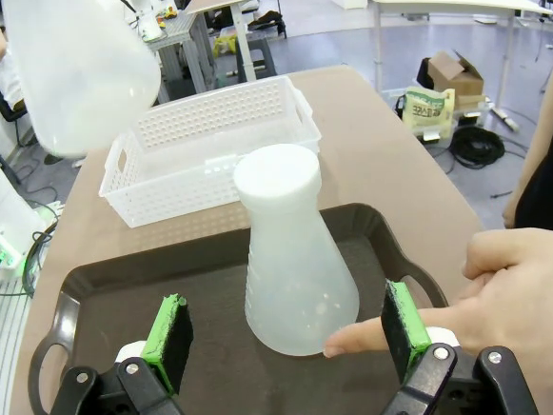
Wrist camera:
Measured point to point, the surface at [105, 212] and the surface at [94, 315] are 19.1 centimeters apart.
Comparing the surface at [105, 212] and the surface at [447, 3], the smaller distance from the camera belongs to the surface at [105, 212].
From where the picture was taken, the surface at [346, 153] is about 49.2 centimeters away.
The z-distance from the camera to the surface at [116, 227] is 45.9 centimeters.
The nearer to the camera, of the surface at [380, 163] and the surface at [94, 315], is the surface at [94, 315].
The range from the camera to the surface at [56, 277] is 40.8 centimeters.
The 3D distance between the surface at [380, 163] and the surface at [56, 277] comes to 48.2 centimeters.
